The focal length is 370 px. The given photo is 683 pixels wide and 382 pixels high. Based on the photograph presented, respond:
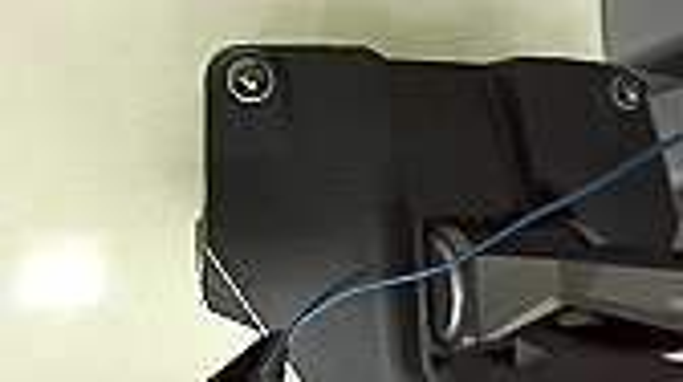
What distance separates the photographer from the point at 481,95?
1.805 ft

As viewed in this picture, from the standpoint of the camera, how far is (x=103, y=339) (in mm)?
636

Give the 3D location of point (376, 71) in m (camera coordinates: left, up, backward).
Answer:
(-0.045, 0.154, -0.474)

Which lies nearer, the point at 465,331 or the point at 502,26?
the point at 465,331

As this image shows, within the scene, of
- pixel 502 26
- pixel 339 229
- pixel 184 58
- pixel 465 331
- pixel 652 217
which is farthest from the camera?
pixel 502 26

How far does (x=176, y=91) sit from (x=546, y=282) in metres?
0.678

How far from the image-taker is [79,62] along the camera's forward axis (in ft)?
2.205

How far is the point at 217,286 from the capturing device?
1.311 ft

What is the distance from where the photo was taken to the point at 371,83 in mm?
469

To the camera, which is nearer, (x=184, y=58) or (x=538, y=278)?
(x=538, y=278)

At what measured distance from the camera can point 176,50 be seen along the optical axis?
705 mm

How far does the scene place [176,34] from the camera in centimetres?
70.8

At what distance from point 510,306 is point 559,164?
0.290m

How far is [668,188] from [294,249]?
1.816 ft

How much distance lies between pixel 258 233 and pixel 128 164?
0.404m

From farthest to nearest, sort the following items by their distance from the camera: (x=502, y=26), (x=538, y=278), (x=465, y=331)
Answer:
(x=502, y=26) → (x=465, y=331) → (x=538, y=278)

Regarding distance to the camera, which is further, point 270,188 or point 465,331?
point 270,188

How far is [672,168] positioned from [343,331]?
2.236ft

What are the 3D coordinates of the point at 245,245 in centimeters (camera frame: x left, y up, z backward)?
(10.4, -6.0, -40.4)

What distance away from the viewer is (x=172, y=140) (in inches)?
27.08

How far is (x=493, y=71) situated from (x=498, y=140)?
11.0 cm

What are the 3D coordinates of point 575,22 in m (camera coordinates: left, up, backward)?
(-0.587, 0.424, -0.926)

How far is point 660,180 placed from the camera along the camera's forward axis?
54.1 centimetres
